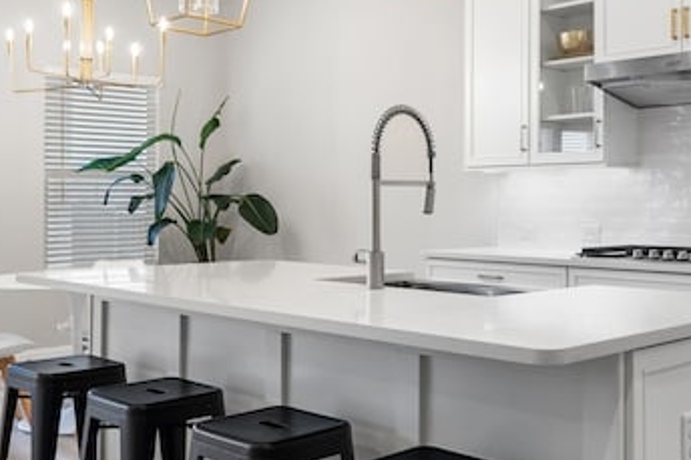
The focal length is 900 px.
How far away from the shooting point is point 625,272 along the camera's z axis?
3.91 metres

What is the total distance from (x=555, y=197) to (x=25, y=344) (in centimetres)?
296

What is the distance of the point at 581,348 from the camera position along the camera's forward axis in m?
1.67

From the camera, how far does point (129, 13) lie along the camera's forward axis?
274 inches

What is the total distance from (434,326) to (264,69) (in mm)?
5316

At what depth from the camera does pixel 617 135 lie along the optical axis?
14.5 ft

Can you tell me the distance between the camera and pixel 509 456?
209 centimetres

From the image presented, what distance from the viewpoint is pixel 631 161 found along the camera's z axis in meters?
4.55

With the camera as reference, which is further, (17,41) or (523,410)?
(17,41)

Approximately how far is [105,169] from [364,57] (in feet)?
6.36

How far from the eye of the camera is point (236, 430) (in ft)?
7.47

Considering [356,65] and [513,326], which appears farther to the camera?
[356,65]

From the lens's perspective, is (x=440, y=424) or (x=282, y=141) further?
(x=282, y=141)

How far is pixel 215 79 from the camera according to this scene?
739 cm

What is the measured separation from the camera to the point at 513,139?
4750mm

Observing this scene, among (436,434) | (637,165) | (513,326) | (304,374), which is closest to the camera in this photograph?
(513,326)

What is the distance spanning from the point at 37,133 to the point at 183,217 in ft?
3.81

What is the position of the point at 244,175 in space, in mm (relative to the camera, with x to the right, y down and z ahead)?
(-793, -430, 7205)

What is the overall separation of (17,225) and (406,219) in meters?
2.73

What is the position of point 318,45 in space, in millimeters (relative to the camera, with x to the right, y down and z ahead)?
(-190, -1335, 6521)

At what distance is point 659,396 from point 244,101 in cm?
564

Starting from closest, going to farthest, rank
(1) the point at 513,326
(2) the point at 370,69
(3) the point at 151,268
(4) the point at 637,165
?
(1) the point at 513,326
(3) the point at 151,268
(4) the point at 637,165
(2) the point at 370,69

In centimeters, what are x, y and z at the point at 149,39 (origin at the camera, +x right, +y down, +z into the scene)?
(-151, -148, 712)
